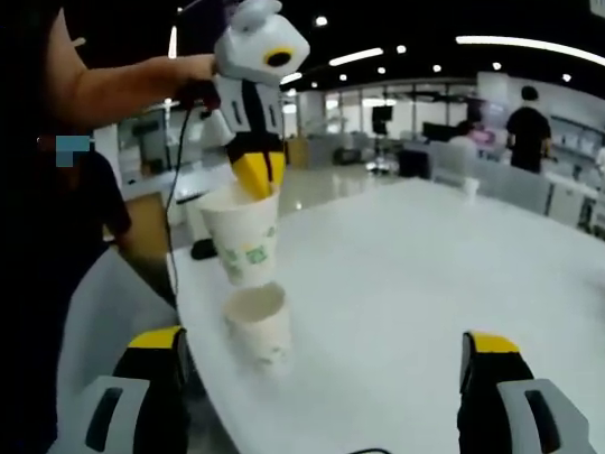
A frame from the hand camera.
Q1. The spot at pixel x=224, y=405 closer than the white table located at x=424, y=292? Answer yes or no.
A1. Yes.

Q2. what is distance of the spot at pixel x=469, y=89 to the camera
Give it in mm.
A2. I'd estimate 3790 mm.

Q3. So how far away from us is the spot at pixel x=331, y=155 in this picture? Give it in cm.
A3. Roughly 571.1 cm from the viewpoint.

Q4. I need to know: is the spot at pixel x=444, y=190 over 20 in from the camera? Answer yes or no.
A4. Yes.

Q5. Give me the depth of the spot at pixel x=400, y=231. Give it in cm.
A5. It's roughly 61.6 cm from the lens.

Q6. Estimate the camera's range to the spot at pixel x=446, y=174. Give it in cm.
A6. Looks like 221.7 cm.

